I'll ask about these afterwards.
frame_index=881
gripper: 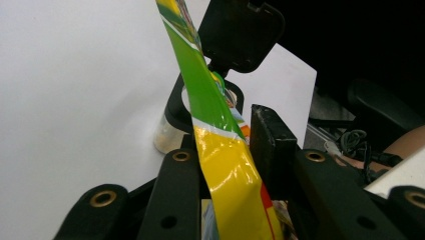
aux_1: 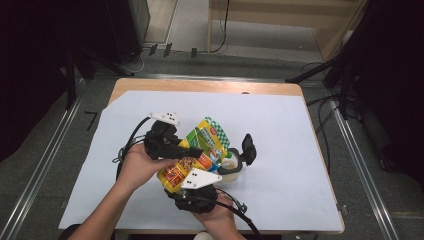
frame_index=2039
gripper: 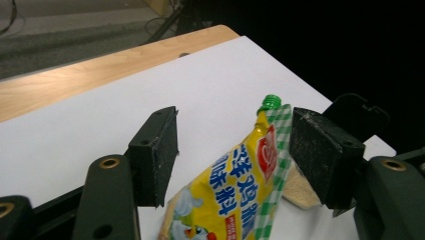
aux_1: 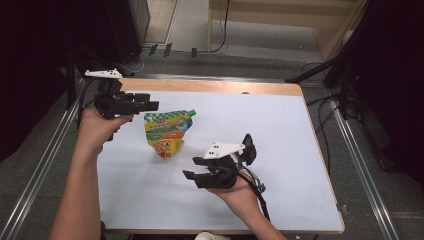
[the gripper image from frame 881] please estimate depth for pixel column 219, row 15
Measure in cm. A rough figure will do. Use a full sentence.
Pixel column 219, row 15 is at a depth of 20cm.
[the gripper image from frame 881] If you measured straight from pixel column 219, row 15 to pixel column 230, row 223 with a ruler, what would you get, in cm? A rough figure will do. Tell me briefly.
Straight-line distance, pixel column 219, row 15 to pixel column 230, row 223: 19cm.
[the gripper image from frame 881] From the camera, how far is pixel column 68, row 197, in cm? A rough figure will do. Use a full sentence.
The camera sees pixel column 68, row 197 at a depth of 20cm.
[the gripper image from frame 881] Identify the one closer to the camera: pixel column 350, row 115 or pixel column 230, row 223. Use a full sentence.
Of the two, pixel column 350, row 115 and pixel column 230, row 223, the one nearest the camera is pixel column 230, row 223.
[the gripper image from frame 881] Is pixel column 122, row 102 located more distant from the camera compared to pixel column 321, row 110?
No.
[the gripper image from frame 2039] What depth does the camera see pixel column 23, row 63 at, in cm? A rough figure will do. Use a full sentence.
The image puts pixel column 23, row 63 at a depth of 112cm.
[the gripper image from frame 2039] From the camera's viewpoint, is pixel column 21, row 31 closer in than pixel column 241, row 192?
No.
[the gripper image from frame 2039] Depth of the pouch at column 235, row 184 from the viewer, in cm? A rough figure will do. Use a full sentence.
The camera is separated from the pouch at column 235, row 184 by 18cm.
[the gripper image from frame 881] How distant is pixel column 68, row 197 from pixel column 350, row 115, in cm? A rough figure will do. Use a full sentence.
The direct distance between pixel column 350, row 115 and pixel column 68, row 197 works out to 171cm.
